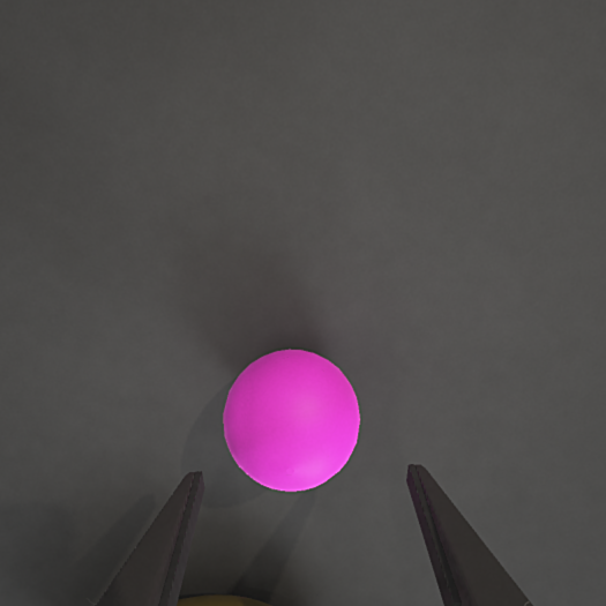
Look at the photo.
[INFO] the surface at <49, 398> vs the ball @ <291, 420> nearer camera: The ball @ <291, 420>
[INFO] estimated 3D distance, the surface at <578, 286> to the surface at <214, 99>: 11.8 centimetres
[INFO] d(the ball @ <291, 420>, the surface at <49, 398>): 9.5 centimetres
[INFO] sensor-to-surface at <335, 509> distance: 16.6 centimetres
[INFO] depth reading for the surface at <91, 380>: 13.8 centimetres
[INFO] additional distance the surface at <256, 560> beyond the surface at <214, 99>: 7.8 centimetres
